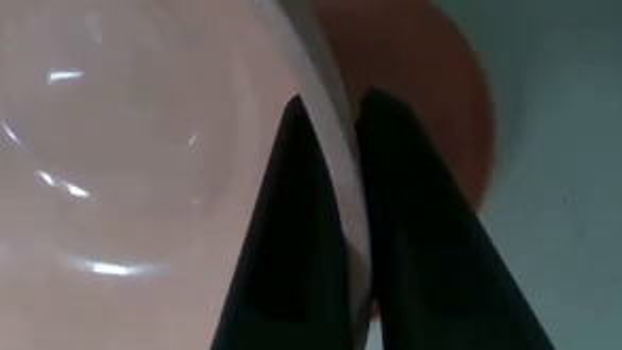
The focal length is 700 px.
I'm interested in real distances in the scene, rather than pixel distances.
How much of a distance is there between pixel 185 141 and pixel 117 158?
0.81 inches

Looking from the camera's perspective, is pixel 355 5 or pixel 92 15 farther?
pixel 355 5

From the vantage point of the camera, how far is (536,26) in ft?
0.836

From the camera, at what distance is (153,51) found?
15.5 cm

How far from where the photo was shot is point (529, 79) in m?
0.245

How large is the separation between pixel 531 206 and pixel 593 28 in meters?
0.075

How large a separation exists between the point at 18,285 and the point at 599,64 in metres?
0.200

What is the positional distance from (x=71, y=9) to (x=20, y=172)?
4.8 cm

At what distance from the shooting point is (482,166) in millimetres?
214

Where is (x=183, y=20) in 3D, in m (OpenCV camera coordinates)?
(-0.027, -0.033, 0.146)

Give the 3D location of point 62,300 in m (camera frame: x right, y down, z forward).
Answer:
(-0.063, 0.032, 0.177)

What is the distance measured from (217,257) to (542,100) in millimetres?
136

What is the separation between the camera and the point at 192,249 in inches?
6.64

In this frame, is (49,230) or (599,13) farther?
(599,13)

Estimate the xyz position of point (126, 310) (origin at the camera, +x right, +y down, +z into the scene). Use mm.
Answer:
(-46, 34, 173)

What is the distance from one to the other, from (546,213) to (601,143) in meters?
0.032

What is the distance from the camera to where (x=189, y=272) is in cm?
16.8

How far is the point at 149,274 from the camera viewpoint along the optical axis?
0.174 metres

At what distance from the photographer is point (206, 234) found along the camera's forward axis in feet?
0.544

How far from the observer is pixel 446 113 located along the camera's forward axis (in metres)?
0.232
